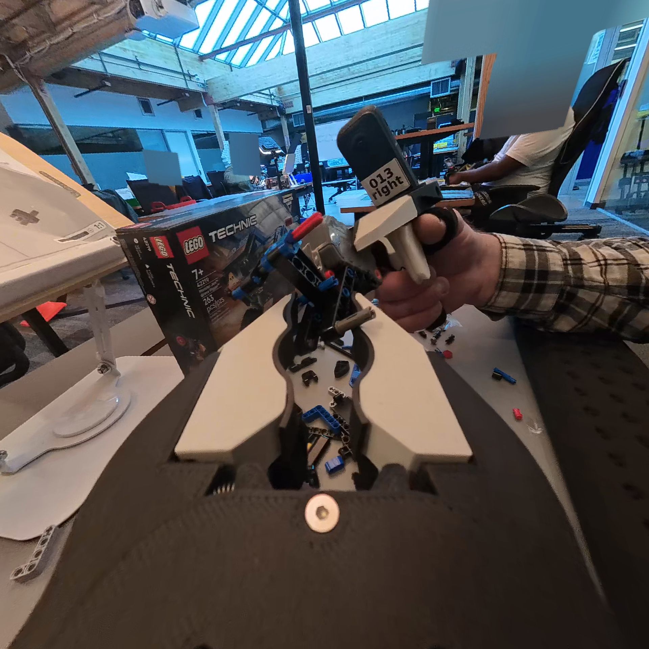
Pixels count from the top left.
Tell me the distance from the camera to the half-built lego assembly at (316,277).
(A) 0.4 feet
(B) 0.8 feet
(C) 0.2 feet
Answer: (A) 0.4 feet
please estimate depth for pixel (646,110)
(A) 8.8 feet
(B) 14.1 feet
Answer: (A) 8.8 feet
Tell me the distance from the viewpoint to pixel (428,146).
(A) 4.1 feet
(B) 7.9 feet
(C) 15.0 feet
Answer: (B) 7.9 feet
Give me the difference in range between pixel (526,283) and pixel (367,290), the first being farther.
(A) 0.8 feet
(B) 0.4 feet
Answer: (B) 0.4 feet
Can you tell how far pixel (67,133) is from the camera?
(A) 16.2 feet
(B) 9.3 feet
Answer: (A) 16.2 feet
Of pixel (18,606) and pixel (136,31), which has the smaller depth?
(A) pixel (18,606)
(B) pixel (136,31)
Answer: (A) pixel (18,606)
